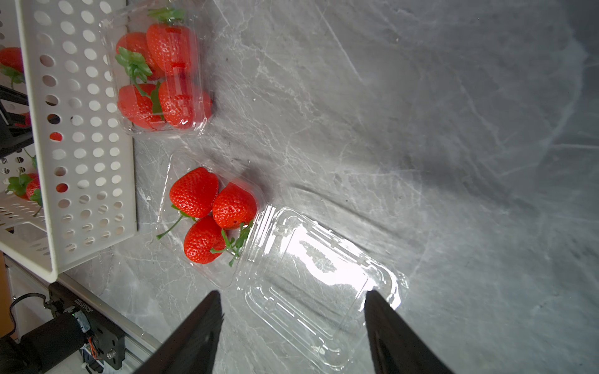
gripper line to the container located at (152, 34), vertical (wrist cam): up: 0.111 m
the strawberry located at (234, 207) horizontal side vs hand: left
jaw tips to the strawberry located at (234, 207) forward along the gripper's pointing direction: 0.083 m
the white perforated basket located at (86, 220) lateral side relative to the gripper: left
the container located at (152, 34) side-to-side offset relative to the gripper: left: 0.112 m
